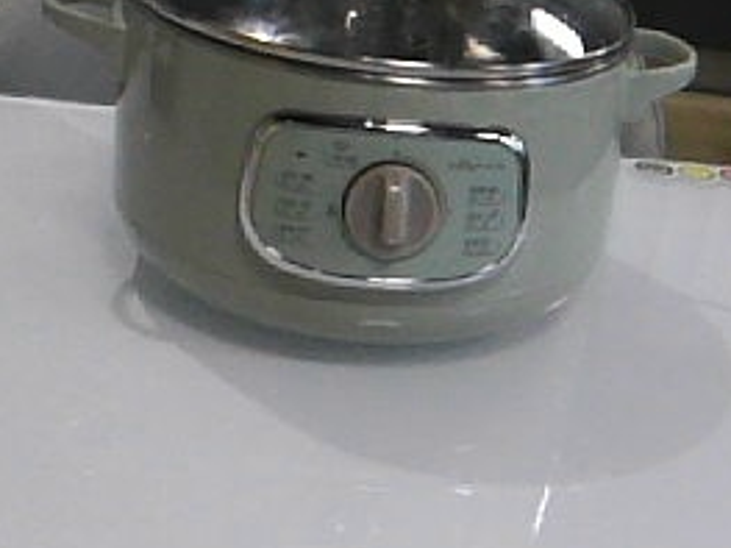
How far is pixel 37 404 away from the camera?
0.57m

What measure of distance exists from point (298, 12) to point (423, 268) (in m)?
0.12

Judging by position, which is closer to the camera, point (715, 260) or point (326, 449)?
point (326, 449)

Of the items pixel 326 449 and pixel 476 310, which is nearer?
pixel 326 449

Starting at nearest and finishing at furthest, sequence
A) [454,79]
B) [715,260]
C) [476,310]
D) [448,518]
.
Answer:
[448,518] < [454,79] < [476,310] < [715,260]

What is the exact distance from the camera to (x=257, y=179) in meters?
0.57

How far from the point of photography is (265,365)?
611mm

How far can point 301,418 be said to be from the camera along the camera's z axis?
0.57 metres

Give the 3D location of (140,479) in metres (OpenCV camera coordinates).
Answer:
(-0.086, 0.079, 0.526)

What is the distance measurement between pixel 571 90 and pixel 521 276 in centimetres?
8.3

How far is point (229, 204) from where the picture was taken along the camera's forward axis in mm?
585

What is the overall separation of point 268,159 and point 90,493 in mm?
152

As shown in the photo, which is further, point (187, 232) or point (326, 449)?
point (187, 232)

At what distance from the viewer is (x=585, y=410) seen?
0.60 metres

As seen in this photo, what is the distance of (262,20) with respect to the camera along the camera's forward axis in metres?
0.59

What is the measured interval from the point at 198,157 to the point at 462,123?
11.4 centimetres

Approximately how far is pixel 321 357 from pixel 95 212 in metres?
0.18

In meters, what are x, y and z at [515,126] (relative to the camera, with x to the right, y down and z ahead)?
(0.062, -0.061, 0.571)

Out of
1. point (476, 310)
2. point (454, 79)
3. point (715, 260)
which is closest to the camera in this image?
point (454, 79)

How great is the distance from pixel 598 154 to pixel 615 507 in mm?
168

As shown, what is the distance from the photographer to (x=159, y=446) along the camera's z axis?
1.800ft

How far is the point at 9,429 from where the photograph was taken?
1.804 ft

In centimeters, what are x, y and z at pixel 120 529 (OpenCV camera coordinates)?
(-8.9, 9.3, 49.7)
